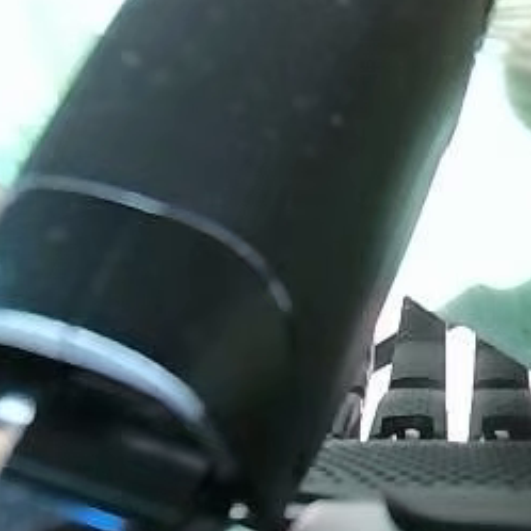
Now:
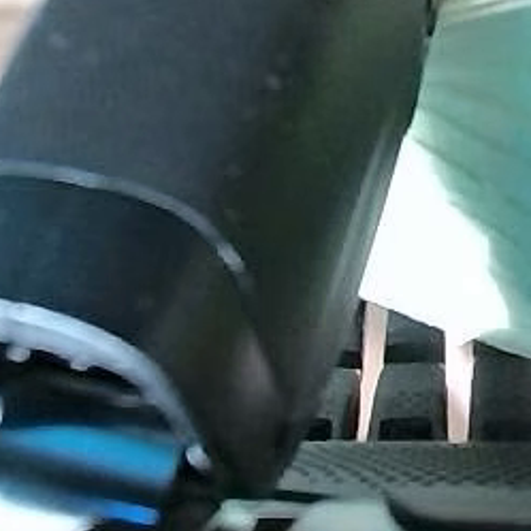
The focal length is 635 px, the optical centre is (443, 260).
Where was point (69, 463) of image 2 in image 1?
moved
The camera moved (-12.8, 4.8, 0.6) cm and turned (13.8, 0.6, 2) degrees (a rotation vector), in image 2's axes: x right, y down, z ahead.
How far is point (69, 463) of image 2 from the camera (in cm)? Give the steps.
In image 1: it moved, so can't triangulate
Estimated depth ≈ 4.9 cm
